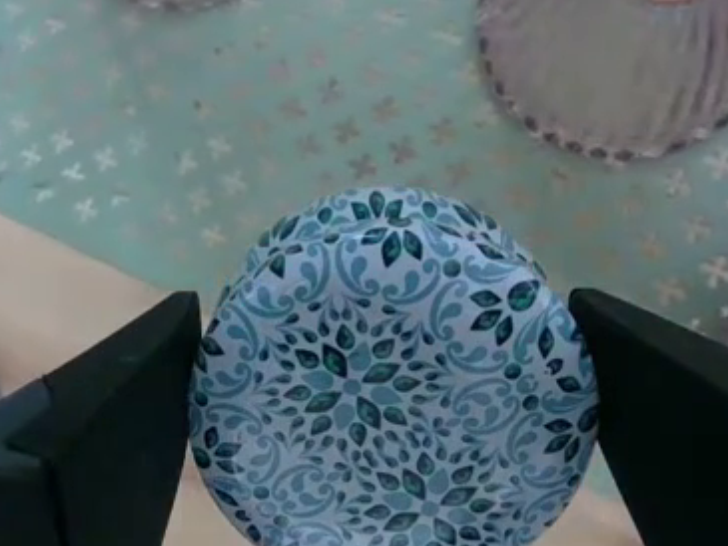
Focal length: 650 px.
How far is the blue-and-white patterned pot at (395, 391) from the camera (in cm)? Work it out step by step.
Physical size ≈ 5.6 cm
Edge pixels: (192, 383), (595, 383)
Apparent size = 595 − 192 = 403 px
Distance from the camera = focal length × physical size ÷ apparent size = 650 × 5.6 ÷ 403 = 9.0 cm
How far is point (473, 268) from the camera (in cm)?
8.6
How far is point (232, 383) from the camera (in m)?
0.090
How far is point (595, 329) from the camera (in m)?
0.094
